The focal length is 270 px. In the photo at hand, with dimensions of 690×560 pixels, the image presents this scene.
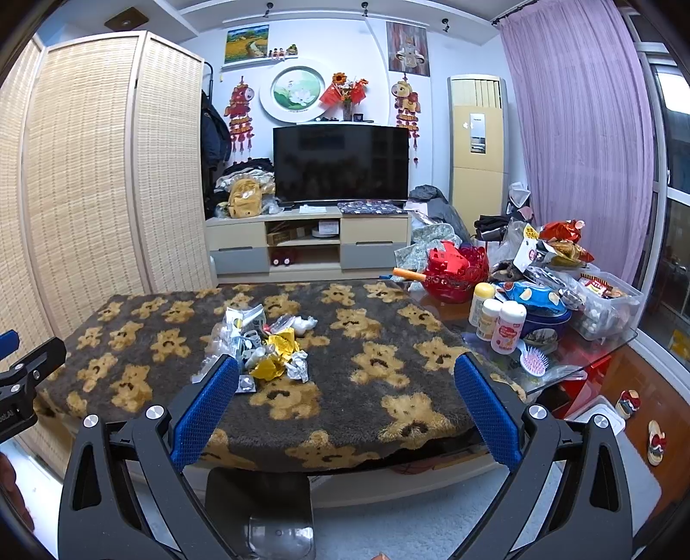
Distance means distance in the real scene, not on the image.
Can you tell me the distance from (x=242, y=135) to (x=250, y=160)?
294mm

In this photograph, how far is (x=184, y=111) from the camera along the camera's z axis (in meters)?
0.890

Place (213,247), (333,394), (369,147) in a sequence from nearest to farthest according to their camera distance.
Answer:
(333,394) → (213,247) → (369,147)

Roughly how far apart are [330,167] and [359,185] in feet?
0.904

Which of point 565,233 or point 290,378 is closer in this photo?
point 290,378

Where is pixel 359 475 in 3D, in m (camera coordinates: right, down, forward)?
(0.034, 0.425, 0.473)

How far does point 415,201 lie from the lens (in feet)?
6.564

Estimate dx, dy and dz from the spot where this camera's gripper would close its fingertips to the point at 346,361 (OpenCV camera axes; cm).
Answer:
(0.3, 10.8, 34.5)

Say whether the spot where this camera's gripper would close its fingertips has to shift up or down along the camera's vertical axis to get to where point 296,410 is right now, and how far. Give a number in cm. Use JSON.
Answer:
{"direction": "down", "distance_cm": 15.7}

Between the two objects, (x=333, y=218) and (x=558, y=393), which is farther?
(x=333, y=218)

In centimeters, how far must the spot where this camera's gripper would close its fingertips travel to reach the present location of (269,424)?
29.1

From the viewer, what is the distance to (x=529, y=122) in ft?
4.677

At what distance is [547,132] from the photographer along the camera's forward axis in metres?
1.275

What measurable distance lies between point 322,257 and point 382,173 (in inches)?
33.12

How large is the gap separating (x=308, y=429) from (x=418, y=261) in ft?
5.128

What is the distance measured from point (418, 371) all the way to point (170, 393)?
0.447 meters

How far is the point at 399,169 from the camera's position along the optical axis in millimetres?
1995

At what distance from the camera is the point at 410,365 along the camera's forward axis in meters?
0.457

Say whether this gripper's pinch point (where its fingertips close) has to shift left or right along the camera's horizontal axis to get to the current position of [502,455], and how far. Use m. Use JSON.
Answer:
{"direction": "right", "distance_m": 0.051}

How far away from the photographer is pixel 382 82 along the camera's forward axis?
1.794 metres

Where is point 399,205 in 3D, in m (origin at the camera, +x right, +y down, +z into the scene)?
(0.438, -0.626, 2.040)

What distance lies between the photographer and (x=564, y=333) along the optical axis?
0.502 m

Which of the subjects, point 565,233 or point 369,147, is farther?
point 369,147

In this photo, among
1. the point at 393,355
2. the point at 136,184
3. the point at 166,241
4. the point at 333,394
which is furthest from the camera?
the point at 166,241

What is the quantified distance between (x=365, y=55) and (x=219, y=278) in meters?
2.239

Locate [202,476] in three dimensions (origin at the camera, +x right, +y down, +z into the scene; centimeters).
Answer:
(-30.5, 41.6, 39.5)

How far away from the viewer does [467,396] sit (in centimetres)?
9.6
